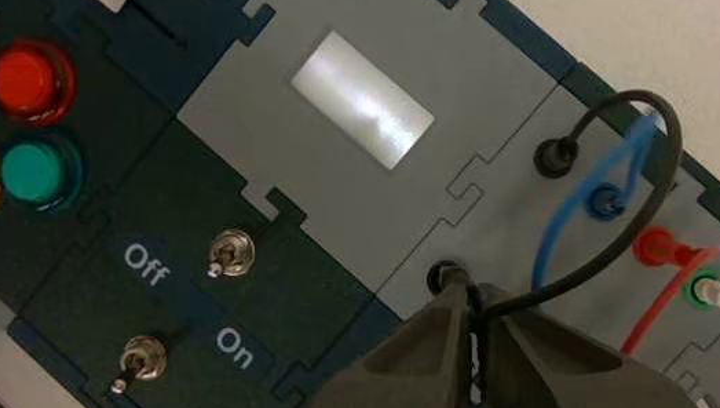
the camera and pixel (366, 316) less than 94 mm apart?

Nope.

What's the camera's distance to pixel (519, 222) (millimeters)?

Around 202 mm.

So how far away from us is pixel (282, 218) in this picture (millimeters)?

Around 221 mm.

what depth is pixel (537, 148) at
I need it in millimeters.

Around 198 mm.

